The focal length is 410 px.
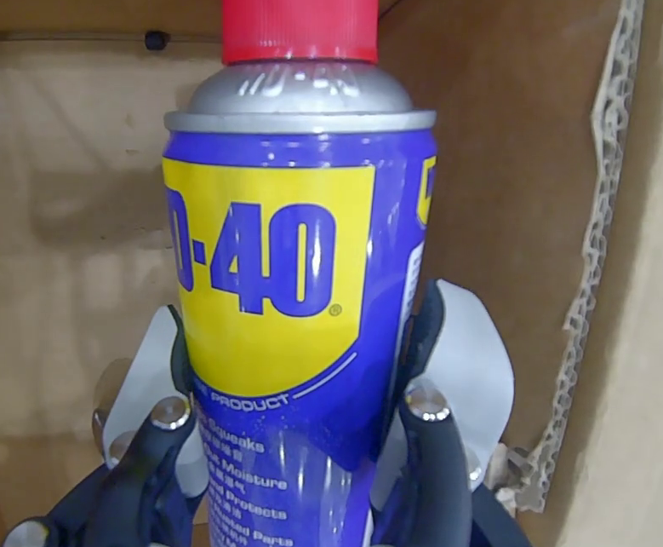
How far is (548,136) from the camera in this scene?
10.2 centimetres

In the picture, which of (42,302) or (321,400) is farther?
(42,302)

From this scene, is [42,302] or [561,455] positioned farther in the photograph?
[42,302]

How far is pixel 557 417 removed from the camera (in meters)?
0.103

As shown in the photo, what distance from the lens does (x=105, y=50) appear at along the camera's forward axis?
7.12 inches

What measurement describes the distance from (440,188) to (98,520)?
0.135 meters

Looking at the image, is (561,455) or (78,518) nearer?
(78,518)

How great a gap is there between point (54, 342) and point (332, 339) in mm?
190

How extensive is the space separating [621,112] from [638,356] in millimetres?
52

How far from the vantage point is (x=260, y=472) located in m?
0.097

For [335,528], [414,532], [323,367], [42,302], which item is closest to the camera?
[414,532]

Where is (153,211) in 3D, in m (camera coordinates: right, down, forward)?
(-0.091, -0.031, 0.201)

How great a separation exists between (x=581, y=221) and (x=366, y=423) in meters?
0.067

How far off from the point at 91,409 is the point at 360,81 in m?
0.227

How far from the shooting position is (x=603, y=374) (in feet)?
0.309

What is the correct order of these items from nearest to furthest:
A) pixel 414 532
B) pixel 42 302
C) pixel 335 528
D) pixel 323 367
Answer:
1. pixel 414 532
2. pixel 323 367
3. pixel 335 528
4. pixel 42 302

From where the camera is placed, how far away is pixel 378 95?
0.266 feet

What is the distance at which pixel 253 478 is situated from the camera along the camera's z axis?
0.098 m

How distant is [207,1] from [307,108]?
11.8 cm

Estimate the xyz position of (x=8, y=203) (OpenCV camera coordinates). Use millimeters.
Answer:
(-157, -35, 181)

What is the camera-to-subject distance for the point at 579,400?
9.9 cm

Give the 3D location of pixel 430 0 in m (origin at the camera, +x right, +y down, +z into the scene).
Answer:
(0.033, -0.092, 0.146)

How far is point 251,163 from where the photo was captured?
0.237 ft
